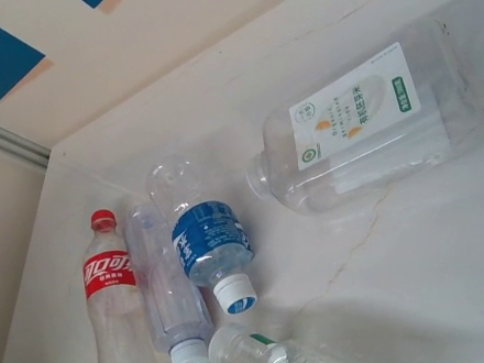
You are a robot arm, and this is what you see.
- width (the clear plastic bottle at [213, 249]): 56 mm
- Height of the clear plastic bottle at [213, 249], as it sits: 63 mm
